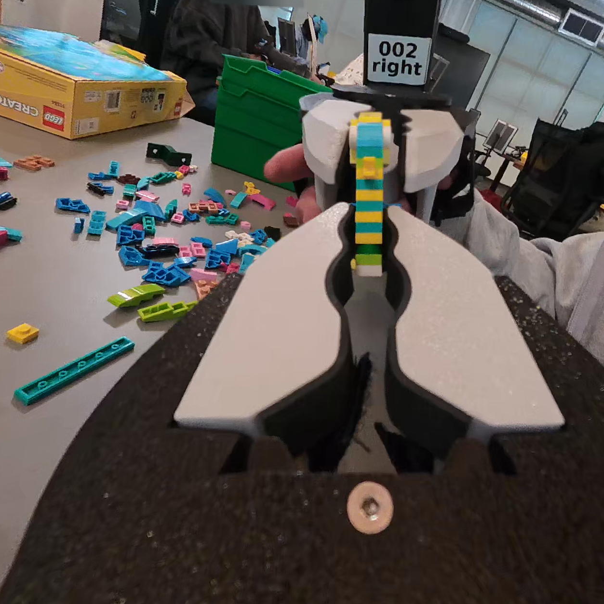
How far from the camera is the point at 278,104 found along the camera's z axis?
1.424 feet

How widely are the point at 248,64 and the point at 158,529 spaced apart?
0.54 metres

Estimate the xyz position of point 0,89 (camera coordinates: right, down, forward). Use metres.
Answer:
(-0.287, -0.211, 0.401)

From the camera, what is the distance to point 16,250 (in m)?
0.26

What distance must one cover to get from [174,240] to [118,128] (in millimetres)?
277

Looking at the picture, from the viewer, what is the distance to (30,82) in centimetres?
39.3

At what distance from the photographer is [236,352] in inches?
3.16

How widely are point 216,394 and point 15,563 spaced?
0.03 m

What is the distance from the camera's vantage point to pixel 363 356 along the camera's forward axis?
26.2 cm

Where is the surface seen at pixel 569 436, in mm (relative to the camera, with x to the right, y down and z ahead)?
(43, 21, 60)

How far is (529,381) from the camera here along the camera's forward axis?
0.221ft

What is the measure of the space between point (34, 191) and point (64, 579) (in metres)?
0.33

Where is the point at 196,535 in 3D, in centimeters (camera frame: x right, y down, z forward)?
(-1.1, 2.7, 5.5)

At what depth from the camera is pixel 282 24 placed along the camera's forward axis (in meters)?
3.36

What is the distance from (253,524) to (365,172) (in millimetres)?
89

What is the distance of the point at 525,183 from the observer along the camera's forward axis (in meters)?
2.53

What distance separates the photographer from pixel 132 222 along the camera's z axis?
31.7 cm
